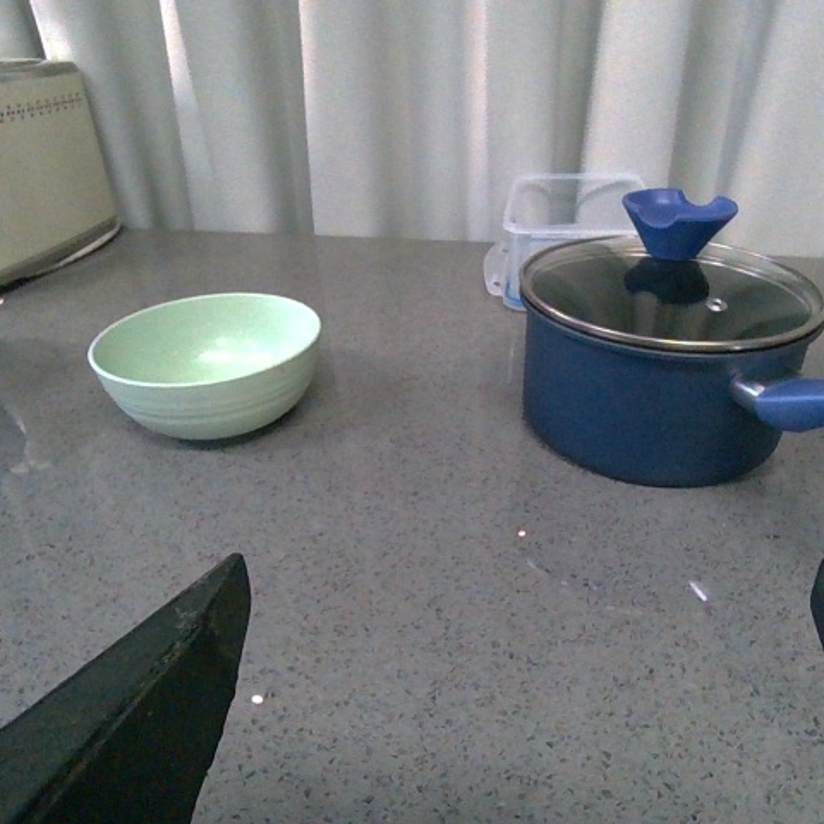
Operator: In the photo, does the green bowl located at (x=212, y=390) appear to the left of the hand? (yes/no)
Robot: Yes.
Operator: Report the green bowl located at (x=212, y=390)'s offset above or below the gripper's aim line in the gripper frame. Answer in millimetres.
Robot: Down 100mm.
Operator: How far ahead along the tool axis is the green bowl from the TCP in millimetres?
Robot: About 250mm.
